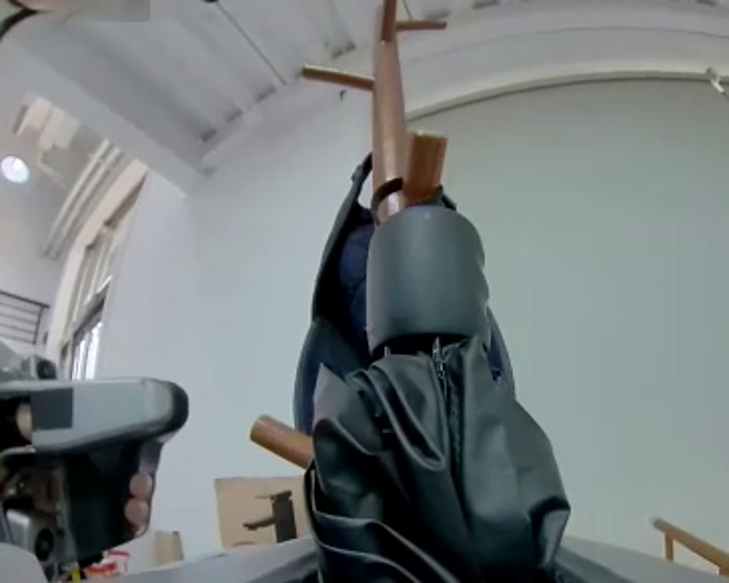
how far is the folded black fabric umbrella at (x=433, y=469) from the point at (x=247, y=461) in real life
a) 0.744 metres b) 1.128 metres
b) 1.128 metres
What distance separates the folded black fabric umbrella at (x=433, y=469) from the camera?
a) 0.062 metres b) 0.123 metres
a) 0.062 metres
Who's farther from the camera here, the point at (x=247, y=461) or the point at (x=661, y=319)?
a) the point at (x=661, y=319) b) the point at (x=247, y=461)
b) the point at (x=247, y=461)
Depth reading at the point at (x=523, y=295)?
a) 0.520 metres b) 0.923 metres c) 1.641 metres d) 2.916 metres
b) 0.923 metres
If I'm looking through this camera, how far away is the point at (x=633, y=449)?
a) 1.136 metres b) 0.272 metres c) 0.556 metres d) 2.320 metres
c) 0.556 metres
